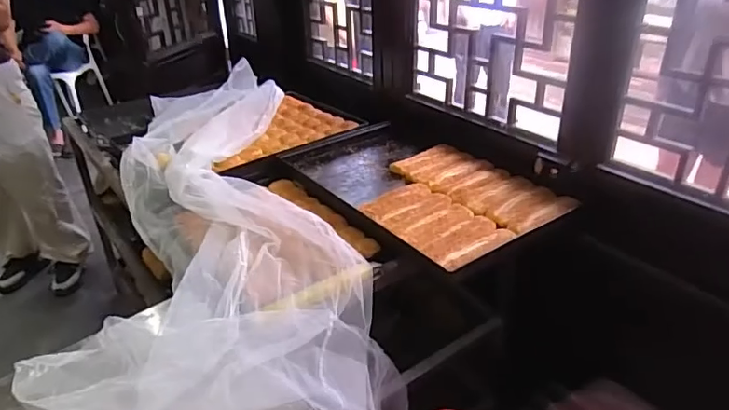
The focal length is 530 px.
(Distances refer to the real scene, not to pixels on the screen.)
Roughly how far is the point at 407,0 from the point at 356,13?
11.49 inches

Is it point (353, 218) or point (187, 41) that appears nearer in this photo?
point (353, 218)

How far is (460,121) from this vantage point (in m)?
1.37

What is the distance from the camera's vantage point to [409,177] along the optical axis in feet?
4.12

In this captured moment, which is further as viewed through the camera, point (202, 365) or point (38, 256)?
point (38, 256)

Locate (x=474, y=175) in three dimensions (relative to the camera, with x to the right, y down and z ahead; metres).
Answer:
(0.254, -0.068, 1.227)

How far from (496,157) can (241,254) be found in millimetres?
667

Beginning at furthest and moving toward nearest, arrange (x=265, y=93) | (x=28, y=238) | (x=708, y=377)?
(x=28, y=238) > (x=265, y=93) > (x=708, y=377)

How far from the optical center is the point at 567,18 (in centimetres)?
109.3

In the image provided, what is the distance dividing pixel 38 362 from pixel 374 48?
116.5 cm

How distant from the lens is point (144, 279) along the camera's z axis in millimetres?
1784

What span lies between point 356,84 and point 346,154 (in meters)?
0.43

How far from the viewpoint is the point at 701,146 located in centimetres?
93.4

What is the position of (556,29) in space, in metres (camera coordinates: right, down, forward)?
(0.398, -0.365, 1.106)

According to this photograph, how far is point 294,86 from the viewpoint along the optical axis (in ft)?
6.29

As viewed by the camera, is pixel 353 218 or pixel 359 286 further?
pixel 353 218

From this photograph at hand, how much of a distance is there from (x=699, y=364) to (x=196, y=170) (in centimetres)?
111.6

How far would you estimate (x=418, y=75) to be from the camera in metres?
1.46

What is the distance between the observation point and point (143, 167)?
1251mm

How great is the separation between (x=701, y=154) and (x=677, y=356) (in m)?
0.44

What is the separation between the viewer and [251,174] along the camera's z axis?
1.29 m

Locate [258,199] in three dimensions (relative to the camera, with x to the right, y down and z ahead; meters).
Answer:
(-0.214, -0.010, 1.075)

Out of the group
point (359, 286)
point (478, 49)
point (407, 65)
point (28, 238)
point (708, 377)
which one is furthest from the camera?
point (28, 238)
